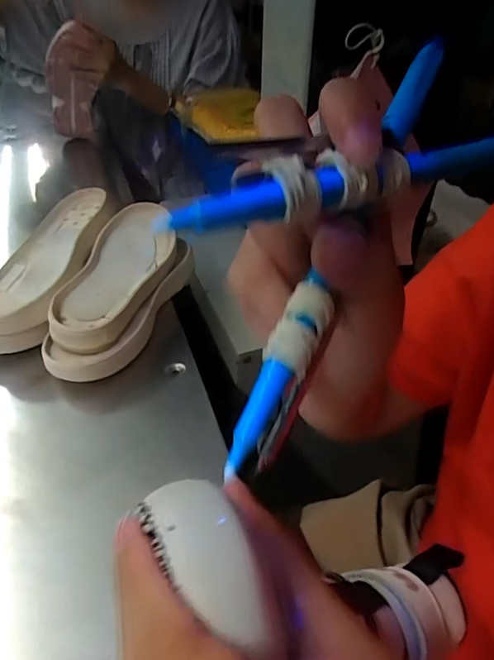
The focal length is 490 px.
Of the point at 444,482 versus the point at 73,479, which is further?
the point at 73,479

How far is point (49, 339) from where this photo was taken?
486mm

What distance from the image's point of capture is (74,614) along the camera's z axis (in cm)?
32.6

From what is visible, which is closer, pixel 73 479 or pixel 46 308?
pixel 73 479

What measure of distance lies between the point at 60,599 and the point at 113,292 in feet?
0.961

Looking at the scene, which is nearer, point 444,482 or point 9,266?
point 444,482

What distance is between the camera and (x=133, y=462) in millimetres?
421

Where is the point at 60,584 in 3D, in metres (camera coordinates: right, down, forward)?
(-0.129, 0.176, 0.338)

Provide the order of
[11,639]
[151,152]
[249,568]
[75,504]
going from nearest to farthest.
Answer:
[249,568]
[11,639]
[75,504]
[151,152]

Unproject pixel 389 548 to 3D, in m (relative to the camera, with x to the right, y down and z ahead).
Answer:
(0.128, 0.197, 0.441)

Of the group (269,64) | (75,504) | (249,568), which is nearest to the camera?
(249,568)

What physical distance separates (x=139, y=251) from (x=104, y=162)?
18.27 inches

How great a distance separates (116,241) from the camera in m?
0.575

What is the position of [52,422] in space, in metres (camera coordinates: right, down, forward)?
(-0.178, 0.084, 0.449)

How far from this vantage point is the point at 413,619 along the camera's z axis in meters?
0.214

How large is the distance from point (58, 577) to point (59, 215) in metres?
0.438

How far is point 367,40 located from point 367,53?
0.010 meters

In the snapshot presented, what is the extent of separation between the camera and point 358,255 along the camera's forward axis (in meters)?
0.148

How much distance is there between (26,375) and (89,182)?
61.0 cm

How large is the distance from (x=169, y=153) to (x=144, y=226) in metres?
0.466

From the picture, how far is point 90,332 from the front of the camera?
46.6 cm

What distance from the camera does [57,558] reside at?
35.2 centimetres

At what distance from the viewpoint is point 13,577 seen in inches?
13.39
